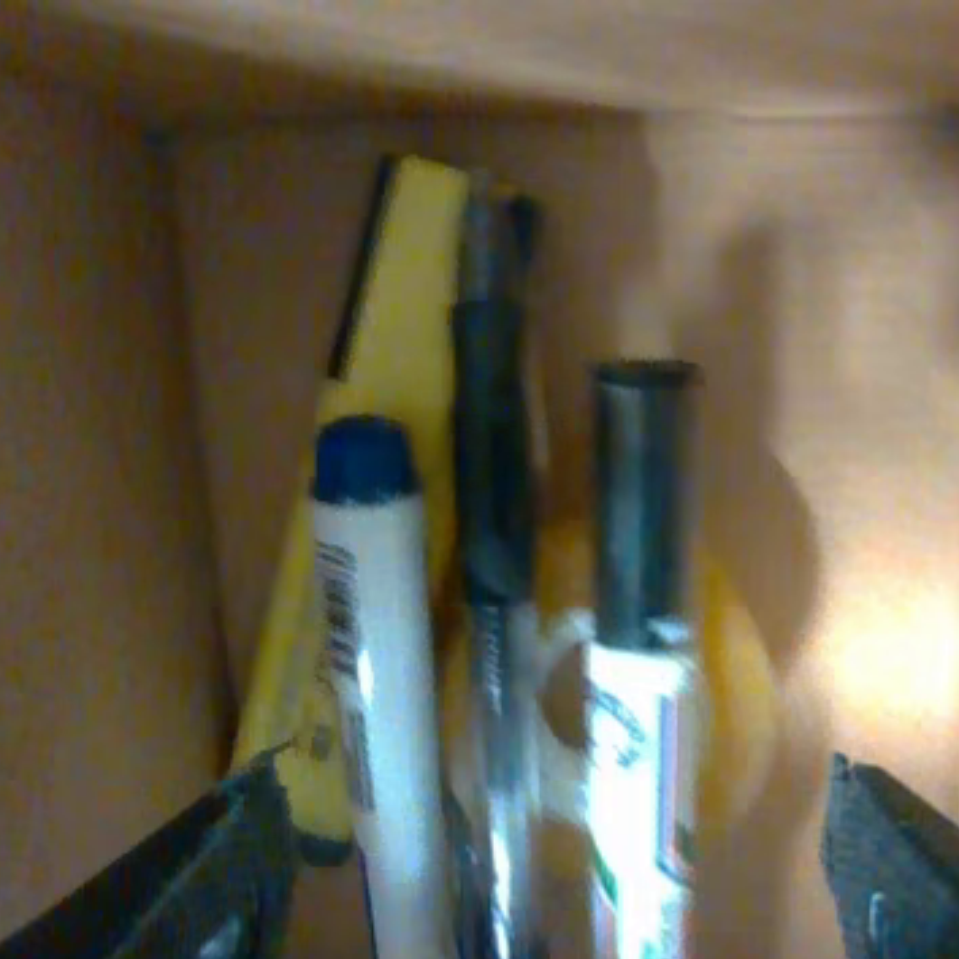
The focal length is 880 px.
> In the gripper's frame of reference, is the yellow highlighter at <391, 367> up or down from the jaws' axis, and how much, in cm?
It's 3.2 centimeters up in the gripper's frame.
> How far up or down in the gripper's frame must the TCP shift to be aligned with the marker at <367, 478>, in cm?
Shift 2.1 centimeters up.
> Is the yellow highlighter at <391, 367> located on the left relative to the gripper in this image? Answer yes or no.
Yes
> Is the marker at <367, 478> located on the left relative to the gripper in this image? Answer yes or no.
Yes
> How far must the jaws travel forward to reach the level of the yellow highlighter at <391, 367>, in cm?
It's 5.6 centimeters.
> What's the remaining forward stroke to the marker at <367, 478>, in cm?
Still 4.0 centimeters.
